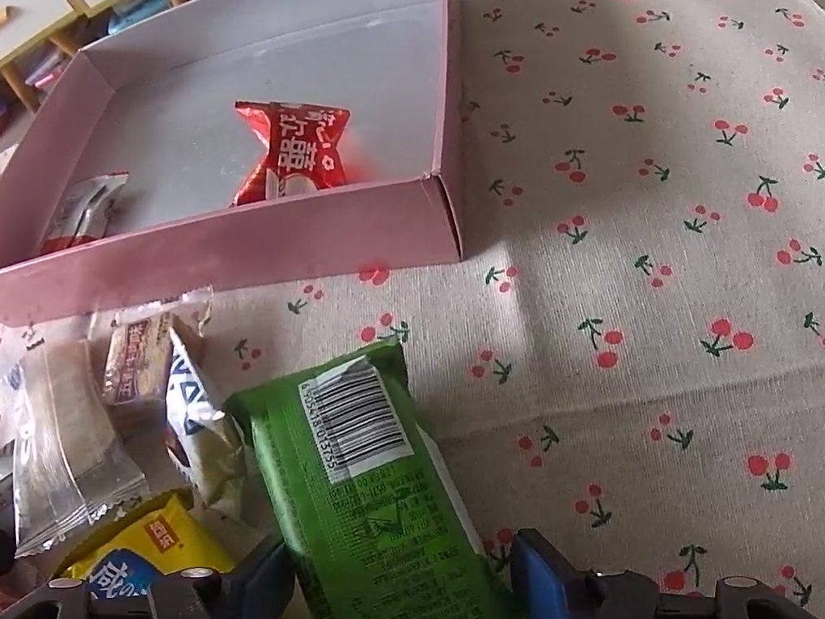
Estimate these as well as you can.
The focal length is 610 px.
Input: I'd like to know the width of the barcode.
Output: ~0.020 m
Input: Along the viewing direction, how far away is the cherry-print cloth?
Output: ~0.185 m
